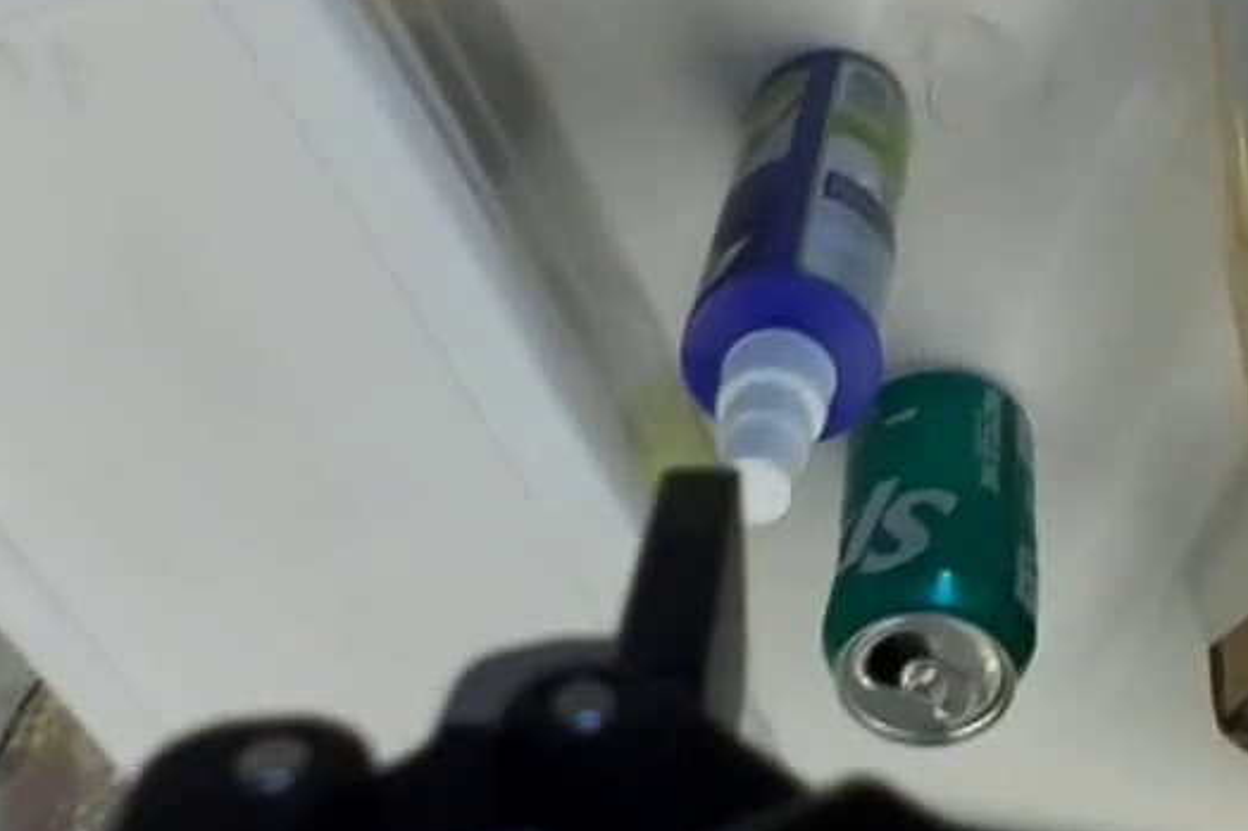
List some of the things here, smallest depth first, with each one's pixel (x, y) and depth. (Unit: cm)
- purple glue bottle: [782, 348]; 42.1 cm
- green soda can: [930, 620]; 50.4 cm

